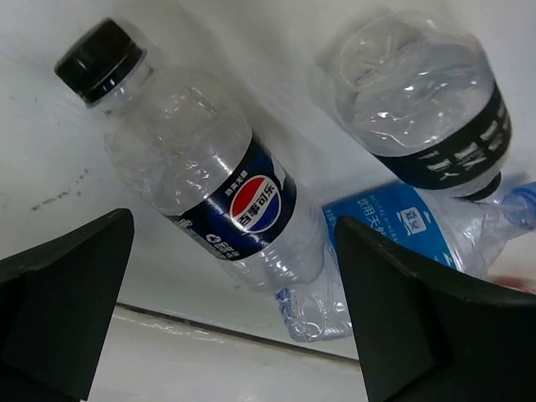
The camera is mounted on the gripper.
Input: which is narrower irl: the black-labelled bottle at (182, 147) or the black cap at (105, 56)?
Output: The black cap.
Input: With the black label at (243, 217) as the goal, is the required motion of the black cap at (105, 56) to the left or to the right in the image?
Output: Right.
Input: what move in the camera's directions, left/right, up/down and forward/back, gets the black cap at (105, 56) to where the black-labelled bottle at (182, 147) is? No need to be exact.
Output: Right: 0.03 m; down: 0.03 m; forward: 0.01 m.
